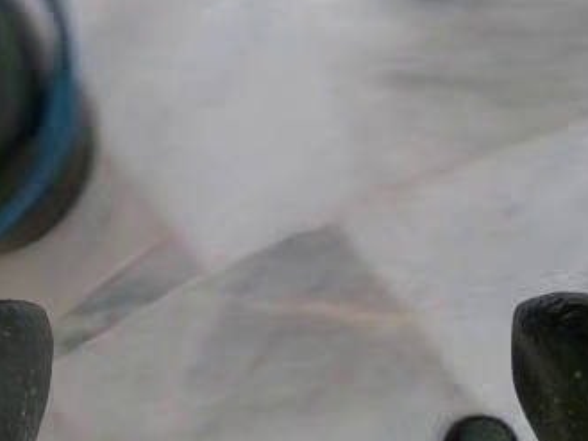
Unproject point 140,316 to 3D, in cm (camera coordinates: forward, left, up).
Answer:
(69.5, 14.9, -9.3)

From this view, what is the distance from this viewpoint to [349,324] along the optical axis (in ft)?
2.197

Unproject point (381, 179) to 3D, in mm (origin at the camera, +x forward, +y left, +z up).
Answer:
(696, -81, 38)

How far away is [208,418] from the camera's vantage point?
66.9cm

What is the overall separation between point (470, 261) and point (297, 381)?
18.9 centimetres

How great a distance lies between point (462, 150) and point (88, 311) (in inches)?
15.25

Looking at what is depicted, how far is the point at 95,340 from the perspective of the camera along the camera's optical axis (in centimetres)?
69.6

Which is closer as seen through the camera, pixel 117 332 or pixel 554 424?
pixel 554 424

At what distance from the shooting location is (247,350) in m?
0.676

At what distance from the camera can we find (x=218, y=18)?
2.430ft

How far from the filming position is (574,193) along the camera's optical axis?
68.0cm

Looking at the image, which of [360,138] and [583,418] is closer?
[583,418]

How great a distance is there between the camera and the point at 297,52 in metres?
0.729

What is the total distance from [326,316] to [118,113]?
0.290m

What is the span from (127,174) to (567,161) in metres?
0.412

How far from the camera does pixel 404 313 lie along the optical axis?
0.667m

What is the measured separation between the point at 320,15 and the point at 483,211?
250 mm

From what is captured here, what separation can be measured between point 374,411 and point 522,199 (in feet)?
0.767

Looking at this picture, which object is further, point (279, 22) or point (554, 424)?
point (279, 22)

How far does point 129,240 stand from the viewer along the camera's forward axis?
70.9 centimetres

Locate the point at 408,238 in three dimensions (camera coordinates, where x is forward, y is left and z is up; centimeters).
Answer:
(68.1, -10.4, -1.7)
